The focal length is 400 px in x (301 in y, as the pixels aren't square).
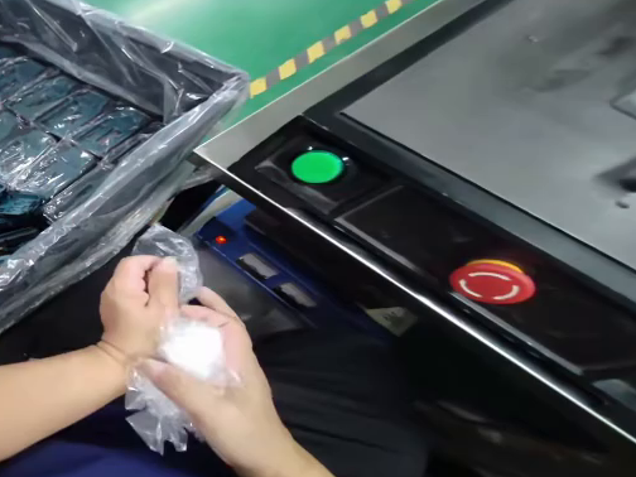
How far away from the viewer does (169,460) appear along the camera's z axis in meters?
0.267

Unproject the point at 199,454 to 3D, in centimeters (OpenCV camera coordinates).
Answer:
(-6.8, 19.2, 28.6)

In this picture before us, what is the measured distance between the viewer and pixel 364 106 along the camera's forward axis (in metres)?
0.390

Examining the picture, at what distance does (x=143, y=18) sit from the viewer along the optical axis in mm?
2031

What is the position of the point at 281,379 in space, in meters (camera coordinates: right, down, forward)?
(-0.032, 0.183, 0.458)

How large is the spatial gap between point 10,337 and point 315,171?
0.385m

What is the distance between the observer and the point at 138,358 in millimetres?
284

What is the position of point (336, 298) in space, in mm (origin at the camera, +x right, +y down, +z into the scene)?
(29, 144, 898)

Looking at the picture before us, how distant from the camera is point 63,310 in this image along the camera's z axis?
404 mm

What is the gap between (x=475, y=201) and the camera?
1.292ft

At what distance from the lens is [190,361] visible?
0.283 metres

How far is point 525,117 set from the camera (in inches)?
17.18

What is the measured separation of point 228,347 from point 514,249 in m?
0.223

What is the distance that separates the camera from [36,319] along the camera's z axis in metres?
0.386

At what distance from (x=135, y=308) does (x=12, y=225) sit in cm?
29.1
